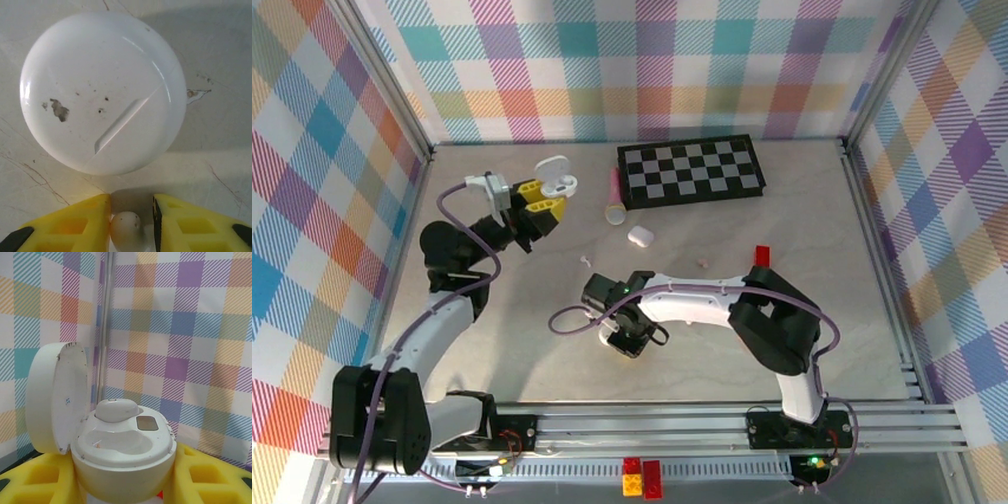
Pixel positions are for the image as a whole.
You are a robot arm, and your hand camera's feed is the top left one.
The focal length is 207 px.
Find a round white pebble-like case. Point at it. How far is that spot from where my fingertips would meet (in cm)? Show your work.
Where the fingertips would meet: at (132, 204), depth: about 9.3 cm
Round white pebble-like case: at (102, 92), depth: about 5.3 cm
Ahead = object depth - fingertip depth = 5.3 - 9.3 = -4.0 cm
Right of the fingertips: about -0.8 cm
Down from the fingertips: about -4.4 cm
Straight-line distance = sqrt(ahead^2 + right^2 + down^2) = sqrt((-4.0)^2 + (-0.8)^2 + (-4.4)^2) = 6.0 cm
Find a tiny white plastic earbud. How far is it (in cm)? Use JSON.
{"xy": [125, 229], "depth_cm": 8.5}
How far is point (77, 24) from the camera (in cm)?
5.0
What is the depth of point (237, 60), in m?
0.07
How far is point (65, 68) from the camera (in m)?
0.05
